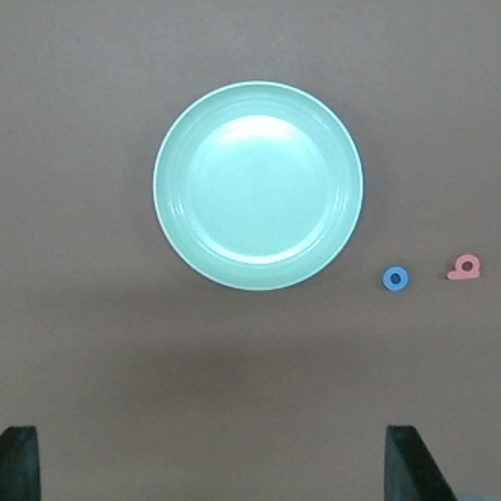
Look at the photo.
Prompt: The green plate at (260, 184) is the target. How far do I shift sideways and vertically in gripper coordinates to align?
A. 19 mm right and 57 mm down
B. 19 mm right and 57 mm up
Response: B. 19 mm right and 57 mm up

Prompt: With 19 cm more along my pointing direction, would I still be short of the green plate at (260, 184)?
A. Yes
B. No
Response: A. Yes

